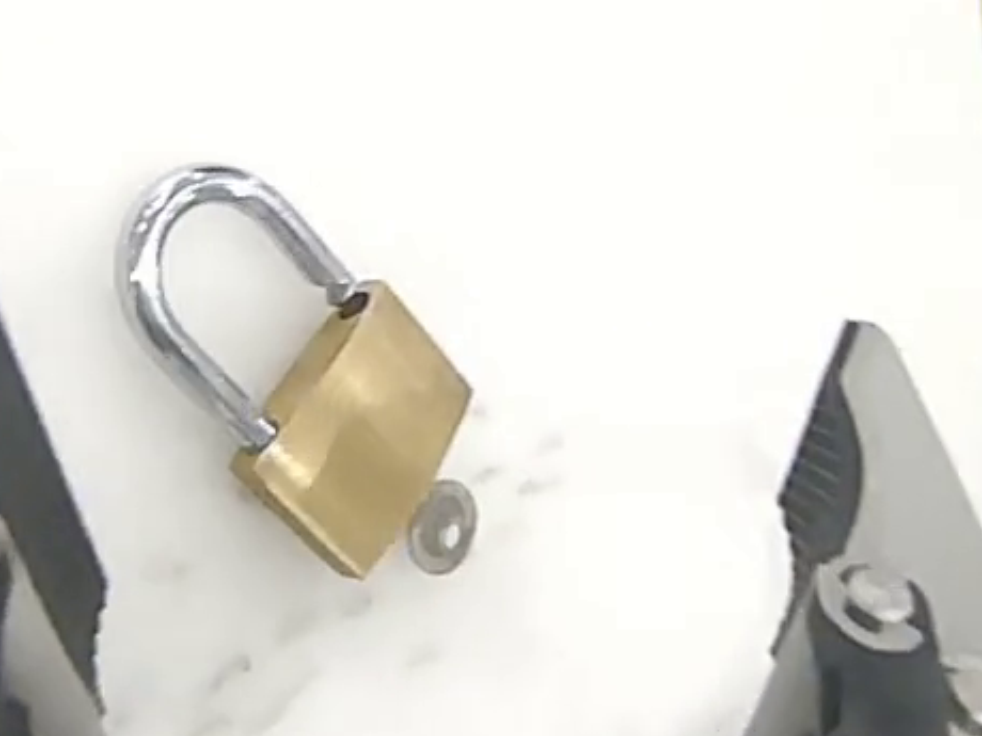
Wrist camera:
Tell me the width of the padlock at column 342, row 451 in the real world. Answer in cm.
Approximately 4.0 cm.

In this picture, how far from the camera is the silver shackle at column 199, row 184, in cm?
I'd say 17.4 cm.

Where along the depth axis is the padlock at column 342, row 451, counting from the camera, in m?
0.184 m, roughly.

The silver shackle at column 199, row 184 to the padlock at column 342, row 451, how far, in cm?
~5.3 cm

